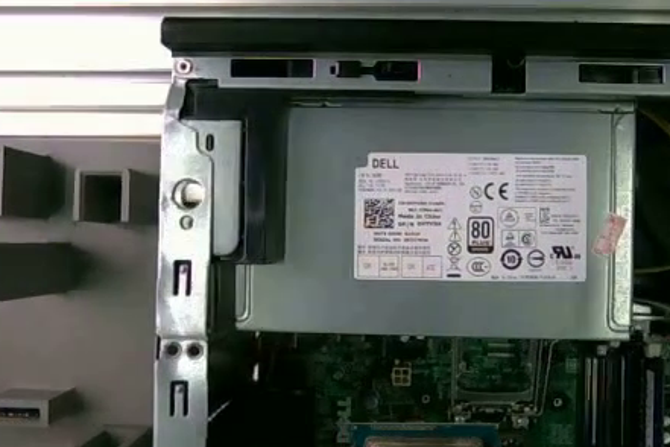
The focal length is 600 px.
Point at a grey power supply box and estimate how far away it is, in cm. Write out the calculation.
Location: (435, 247)
Endpoints: (286, 213), (627, 221)
Size in pixels = √((627 - 286)² + (221 - 213)²) = 341 px
Actual size ≈ 11.5 cm
Distance from the camera = focal length · actual size / size in pixels = 600 · 11.5 / 341 = 20.2 cm
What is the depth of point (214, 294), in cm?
19.5
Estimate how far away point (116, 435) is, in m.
0.349
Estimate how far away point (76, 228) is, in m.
0.359
